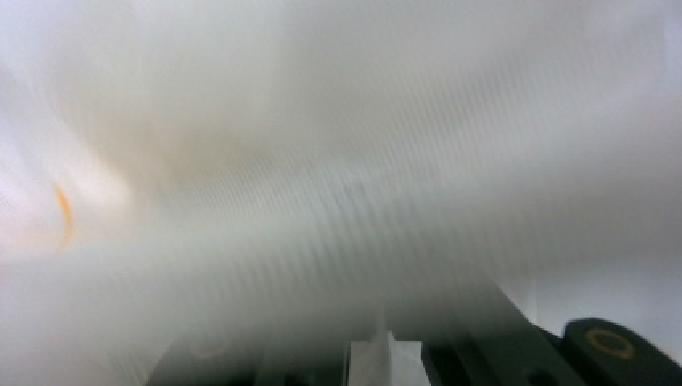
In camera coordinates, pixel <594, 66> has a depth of 0.172 m.
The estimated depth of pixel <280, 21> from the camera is 0.173 m.
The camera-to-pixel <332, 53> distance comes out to 0.172 m.
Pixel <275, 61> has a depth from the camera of 0.173 m.
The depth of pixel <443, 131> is 0.167 m.
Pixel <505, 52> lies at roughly 0.170 m from the camera.
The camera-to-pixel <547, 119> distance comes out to 0.171 m.
